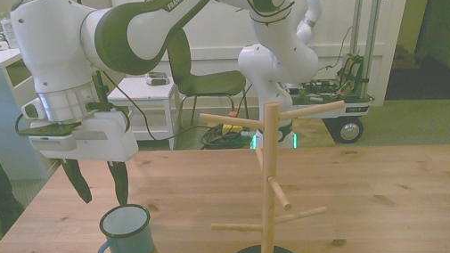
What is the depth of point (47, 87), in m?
0.513
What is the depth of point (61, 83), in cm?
51.4
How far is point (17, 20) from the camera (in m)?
0.476
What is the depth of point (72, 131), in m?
0.576
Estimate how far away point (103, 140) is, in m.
0.555
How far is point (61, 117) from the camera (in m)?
0.534
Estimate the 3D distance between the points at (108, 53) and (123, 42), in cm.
2.8
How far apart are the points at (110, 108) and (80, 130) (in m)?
0.074
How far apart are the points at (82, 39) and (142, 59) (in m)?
0.112
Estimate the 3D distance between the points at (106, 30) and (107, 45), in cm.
2.0
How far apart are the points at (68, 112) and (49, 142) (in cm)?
10.8
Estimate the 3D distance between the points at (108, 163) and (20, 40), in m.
0.217
